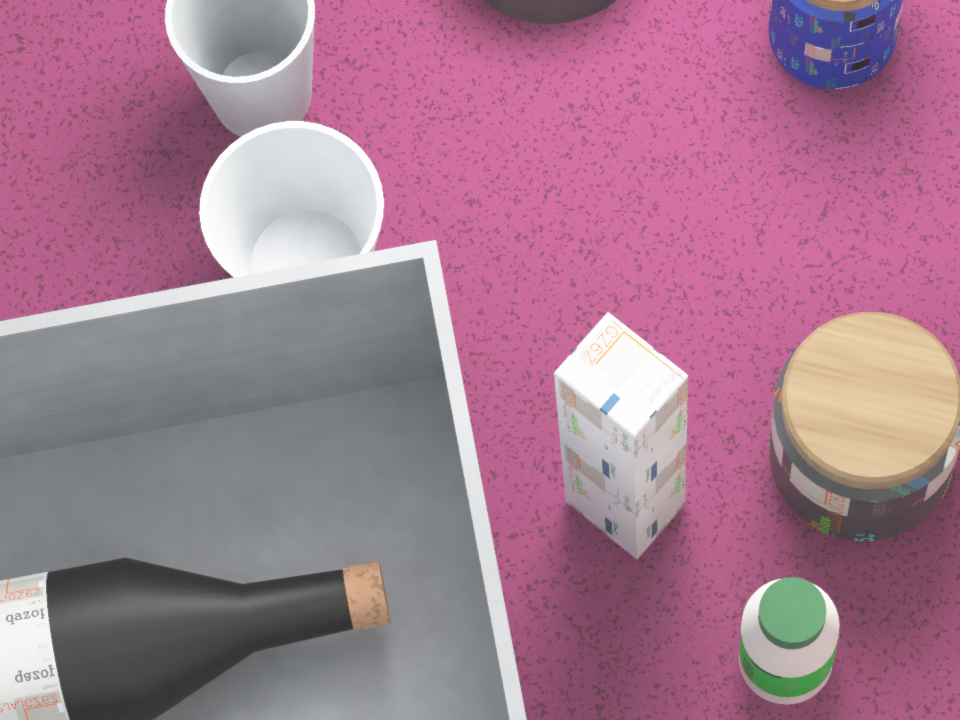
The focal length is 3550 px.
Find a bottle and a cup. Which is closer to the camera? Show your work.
Bottle: at (788, 640), depth: about 157.5 cm
Cup: at (247, 52), depth: about 177.1 cm
Depths: 157.5 < 177.1
Closer: bottle
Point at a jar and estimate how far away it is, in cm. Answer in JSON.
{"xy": [866, 426], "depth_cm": 160.1}
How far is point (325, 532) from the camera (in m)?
1.69
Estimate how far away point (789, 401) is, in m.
1.61
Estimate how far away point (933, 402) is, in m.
1.60
